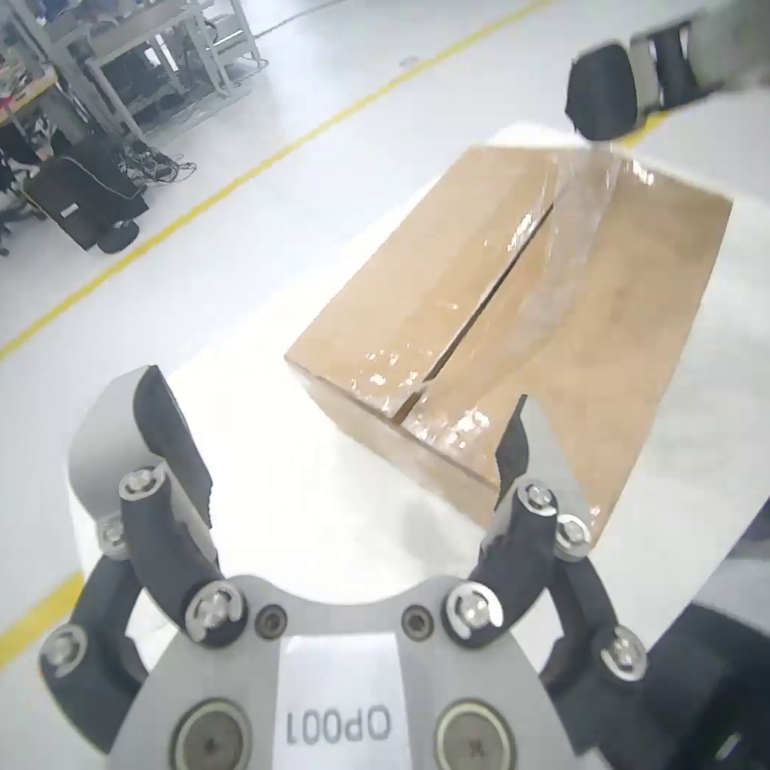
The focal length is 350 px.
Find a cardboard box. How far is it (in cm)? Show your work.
Position in the image: (553, 276)
Edge pixels: (366, 263), (666, 387)
Apparent size = √((666 − 366)² + (387 − 263)²) = 325 px
Physical size ≈ 22.7 cm
Distance = focal length × physical size ÷ apparent size = 350 × 22.7 ÷ 325 = 24.4 cm
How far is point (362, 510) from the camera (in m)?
0.37
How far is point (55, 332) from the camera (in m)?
1.65
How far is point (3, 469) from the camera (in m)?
1.30
